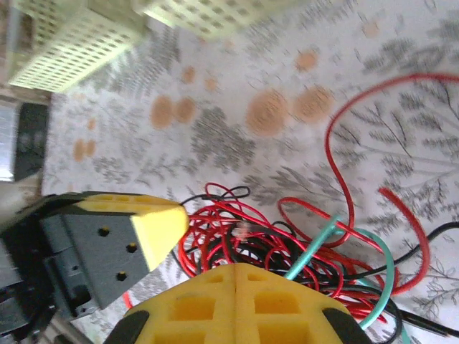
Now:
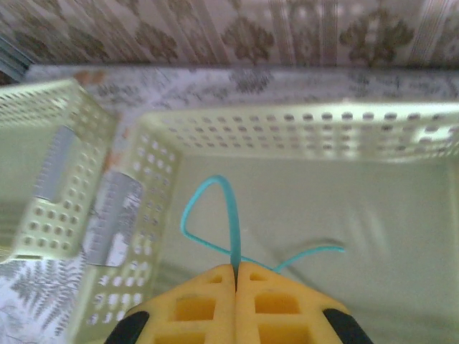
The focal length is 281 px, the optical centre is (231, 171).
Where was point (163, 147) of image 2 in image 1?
out of view
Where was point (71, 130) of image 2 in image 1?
out of view
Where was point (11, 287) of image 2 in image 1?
[109, 90]
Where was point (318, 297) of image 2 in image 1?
on the gripper
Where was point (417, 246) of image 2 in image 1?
out of view
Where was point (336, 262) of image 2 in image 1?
out of view
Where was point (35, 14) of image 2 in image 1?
out of view
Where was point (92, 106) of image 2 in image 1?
out of view
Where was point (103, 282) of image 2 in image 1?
out of view
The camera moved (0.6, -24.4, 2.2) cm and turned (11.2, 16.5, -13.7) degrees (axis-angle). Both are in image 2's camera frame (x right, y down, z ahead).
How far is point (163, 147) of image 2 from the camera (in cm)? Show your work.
In image 1: out of view, so can't triangulate
Depth by eye ≈ 29.7 cm
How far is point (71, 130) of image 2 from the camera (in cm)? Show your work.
In image 1: out of view, so can't triangulate
Depth by eye ≈ 30.5 cm
